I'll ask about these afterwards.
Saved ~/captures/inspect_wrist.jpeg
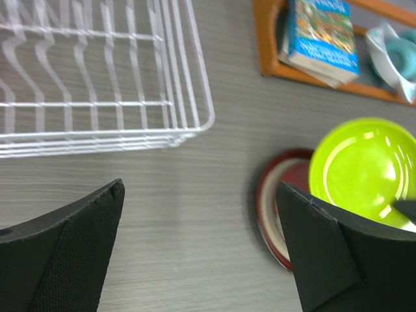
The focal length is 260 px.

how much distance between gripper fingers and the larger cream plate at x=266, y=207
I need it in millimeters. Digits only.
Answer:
250
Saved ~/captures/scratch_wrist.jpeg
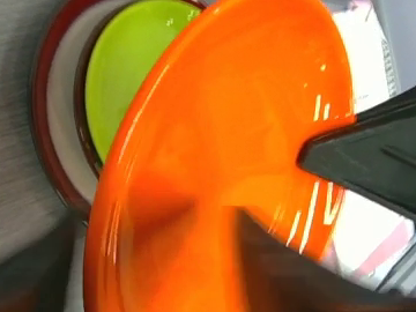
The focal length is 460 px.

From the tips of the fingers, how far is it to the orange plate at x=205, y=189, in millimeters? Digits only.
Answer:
24
